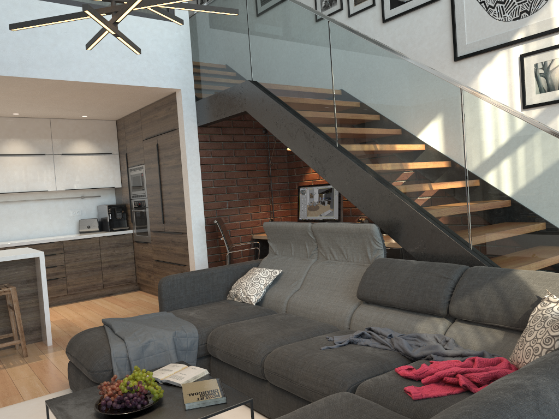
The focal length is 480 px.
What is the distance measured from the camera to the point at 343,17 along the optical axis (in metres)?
5.05

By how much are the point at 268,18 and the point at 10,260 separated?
10.4ft

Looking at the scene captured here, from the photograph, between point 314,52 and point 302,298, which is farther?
point 314,52

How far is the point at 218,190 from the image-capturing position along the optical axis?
5422 mm

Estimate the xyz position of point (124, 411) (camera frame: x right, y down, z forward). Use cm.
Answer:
(-66, 86, 206)

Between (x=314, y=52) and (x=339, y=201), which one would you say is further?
(x=339, y=201)

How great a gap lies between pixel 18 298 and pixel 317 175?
129 inches

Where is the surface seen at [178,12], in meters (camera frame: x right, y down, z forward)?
(-1.07, -2.10, 5.15)

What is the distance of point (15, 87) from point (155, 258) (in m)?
2.52

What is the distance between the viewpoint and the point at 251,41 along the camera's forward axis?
14.5ft

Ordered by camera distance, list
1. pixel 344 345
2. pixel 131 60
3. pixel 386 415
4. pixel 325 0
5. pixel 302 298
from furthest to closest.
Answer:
pixel 325 0 > pixel 131 60 > pixel 302 298 > pixel 344 345 > pixel 386 415

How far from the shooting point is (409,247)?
123 inches

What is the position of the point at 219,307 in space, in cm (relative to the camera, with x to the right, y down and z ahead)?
(-45, 73, 360)

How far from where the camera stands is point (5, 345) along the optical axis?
13.0 feet

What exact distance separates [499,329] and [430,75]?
1.53 meters

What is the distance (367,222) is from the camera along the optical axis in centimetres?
485

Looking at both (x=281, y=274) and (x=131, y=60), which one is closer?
(x=281, y=274)

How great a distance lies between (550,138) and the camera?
2.43m

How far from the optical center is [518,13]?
11.9 feet

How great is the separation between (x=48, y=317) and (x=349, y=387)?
3273 millimetres

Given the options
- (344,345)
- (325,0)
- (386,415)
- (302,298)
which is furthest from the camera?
(325,0)

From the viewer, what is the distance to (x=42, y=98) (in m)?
5.14

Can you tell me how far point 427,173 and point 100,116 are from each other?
4855mm
